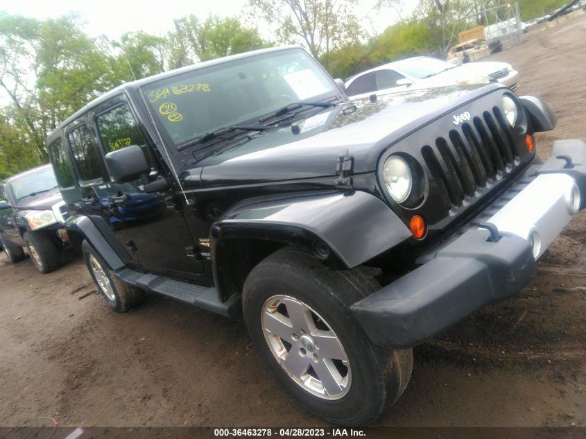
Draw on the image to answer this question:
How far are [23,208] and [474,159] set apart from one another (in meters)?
7.76

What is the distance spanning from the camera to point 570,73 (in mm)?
10945

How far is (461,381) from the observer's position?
7.66 ft

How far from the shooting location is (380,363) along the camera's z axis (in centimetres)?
184

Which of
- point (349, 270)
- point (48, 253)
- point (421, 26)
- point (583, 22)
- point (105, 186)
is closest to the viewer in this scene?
point (349, 270)

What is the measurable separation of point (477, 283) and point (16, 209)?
8.28m

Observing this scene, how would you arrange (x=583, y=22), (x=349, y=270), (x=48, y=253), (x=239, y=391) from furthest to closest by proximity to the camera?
1. (x=583, y=22)
2. (x=48, y=253)
3. (x=239, y=391)
4. (x=349, y=270)

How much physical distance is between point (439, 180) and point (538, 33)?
129 ft

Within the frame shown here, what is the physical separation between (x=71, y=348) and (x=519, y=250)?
4019 millimetres

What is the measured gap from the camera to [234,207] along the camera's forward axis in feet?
7.58

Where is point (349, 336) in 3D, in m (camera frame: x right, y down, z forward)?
(0.24, 0.50, 1.83)

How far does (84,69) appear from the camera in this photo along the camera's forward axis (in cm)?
2283

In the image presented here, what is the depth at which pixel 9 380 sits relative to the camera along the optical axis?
12.3 feet

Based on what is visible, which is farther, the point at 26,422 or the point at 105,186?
the point at 105,186

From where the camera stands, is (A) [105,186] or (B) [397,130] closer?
(B) [397,130]

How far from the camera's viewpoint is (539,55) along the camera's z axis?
731 inches

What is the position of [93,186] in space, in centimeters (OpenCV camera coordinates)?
(-183, -30, 388)

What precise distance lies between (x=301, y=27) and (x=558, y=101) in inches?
821

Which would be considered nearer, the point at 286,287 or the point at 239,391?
the point at 286,287

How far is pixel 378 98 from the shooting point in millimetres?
3252

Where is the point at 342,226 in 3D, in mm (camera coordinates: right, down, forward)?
(198, 28, 1684)

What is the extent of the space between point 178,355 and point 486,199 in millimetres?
2556

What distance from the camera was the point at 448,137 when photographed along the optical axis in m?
2.14
